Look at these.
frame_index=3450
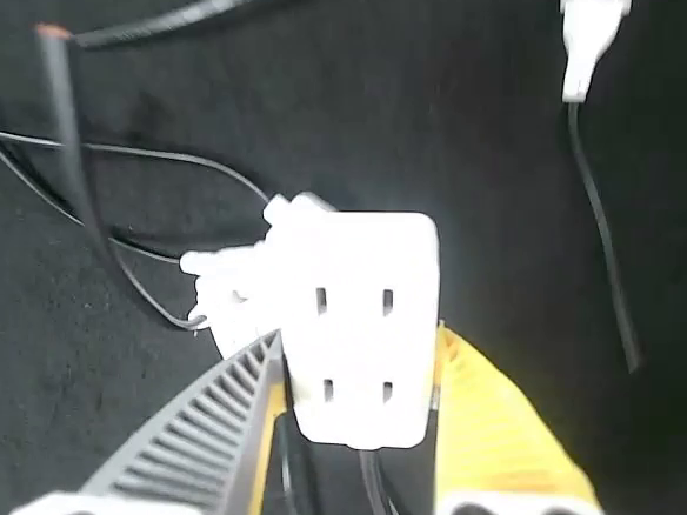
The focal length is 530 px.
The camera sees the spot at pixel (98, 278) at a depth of 0.259 metres.
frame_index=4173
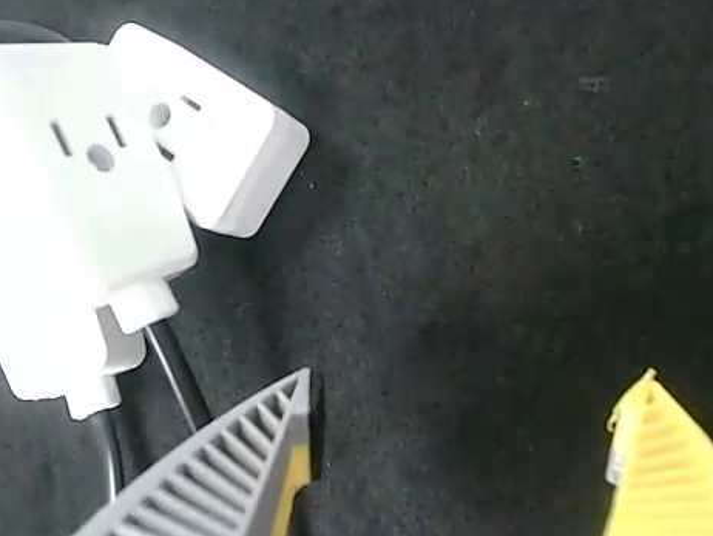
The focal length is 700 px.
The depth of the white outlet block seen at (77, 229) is 0.131 metres.
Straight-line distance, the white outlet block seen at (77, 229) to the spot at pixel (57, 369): 0.041 metres.
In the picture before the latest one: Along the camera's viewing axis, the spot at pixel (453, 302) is 0.248 metres out.
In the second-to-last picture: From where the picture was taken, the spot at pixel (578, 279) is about 0.242 metres away.
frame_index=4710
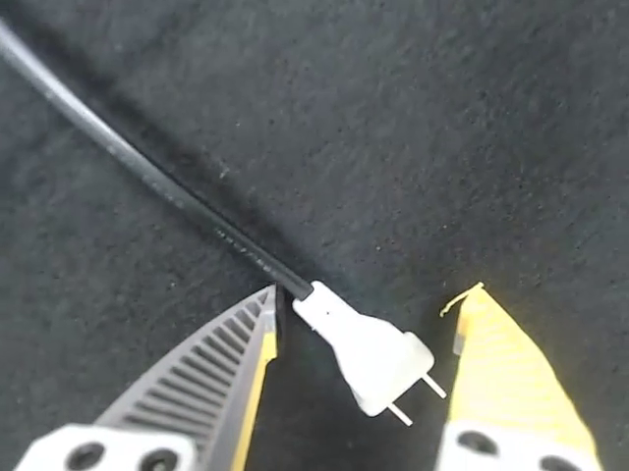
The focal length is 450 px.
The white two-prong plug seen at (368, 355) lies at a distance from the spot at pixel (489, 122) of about 0.069 metres.
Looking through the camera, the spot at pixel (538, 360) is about 0.096 metres away.
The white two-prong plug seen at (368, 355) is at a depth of 0.118 metres.
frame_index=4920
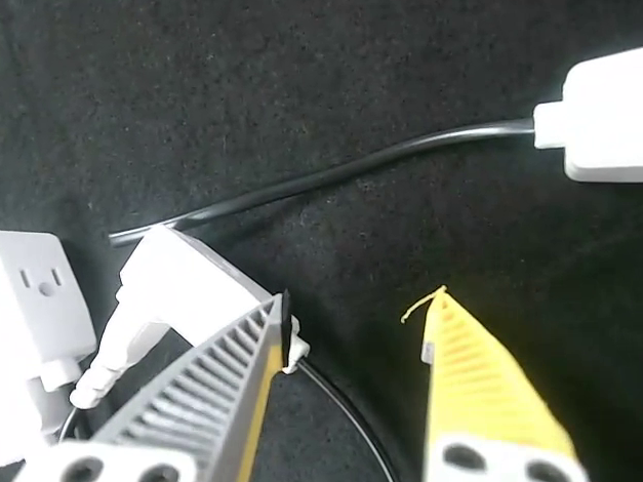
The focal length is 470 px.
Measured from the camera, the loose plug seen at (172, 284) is 0.139 metres away.
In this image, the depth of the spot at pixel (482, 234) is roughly 0.137 metres.
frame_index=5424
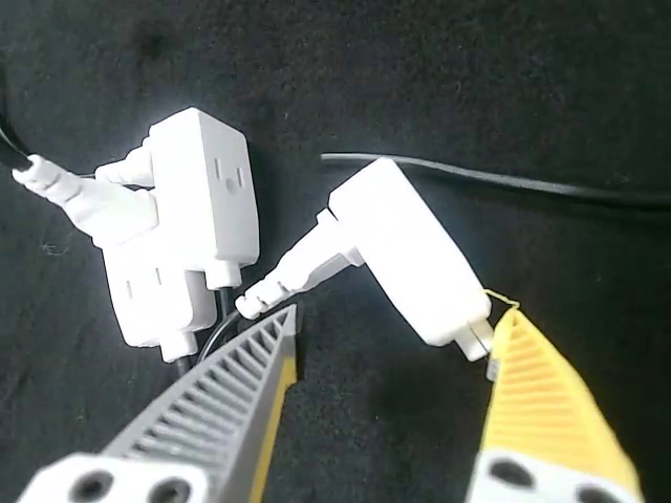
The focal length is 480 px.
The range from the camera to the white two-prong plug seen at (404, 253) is 0.128 metres.
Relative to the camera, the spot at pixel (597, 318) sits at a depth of 0.128 metres.
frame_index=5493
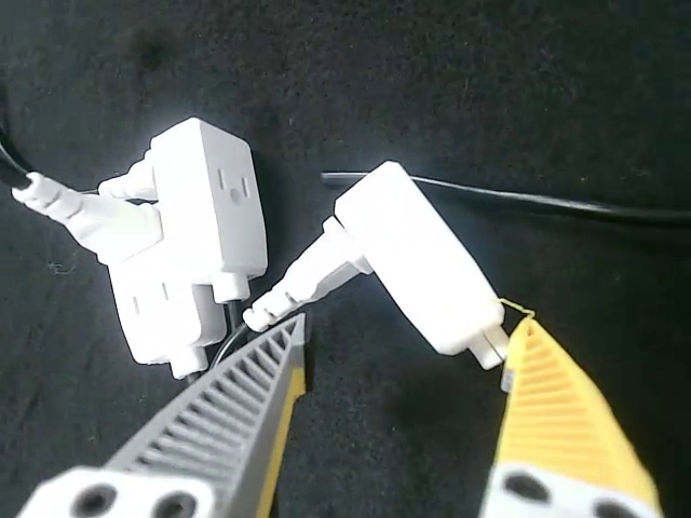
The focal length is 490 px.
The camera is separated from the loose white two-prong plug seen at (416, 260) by 0.127 metres.
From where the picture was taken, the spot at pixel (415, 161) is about 0.155 metres away.
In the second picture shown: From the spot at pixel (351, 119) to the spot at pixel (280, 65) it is 0.023 metres.
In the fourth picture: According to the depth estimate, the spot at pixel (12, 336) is 0.150 metres from the camera.
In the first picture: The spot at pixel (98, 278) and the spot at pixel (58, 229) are 0.029 metres apart.
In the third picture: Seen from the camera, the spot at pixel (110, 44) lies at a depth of 0.098 metres.
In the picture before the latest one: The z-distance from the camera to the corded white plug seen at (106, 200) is 0.148 metres.
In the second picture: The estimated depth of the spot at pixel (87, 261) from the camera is 0.131 metres.
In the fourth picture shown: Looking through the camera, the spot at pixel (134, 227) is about 0.174 metres away.
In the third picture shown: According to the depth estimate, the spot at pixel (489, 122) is 0.117 metres from the camera.
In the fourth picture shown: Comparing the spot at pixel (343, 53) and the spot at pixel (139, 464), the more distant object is the spot at pixel (343, 53).
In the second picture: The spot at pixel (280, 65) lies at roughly 0.166 metres from the camera.
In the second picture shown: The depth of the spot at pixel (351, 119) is 0.159 metres.
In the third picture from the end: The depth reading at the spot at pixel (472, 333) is 0.108 metres.
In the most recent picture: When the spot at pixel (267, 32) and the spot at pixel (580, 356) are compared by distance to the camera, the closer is the spot at pixel (580, 356).
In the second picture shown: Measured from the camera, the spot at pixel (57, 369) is 0.155 metres away.
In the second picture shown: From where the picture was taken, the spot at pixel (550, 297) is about 0.142 metres away.
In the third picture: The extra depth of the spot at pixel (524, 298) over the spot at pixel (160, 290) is 0.021 metres.
